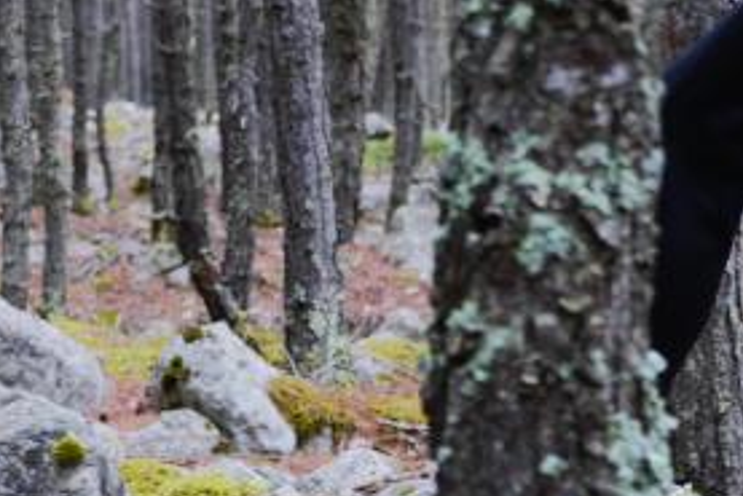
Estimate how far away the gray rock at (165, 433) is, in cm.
560.5
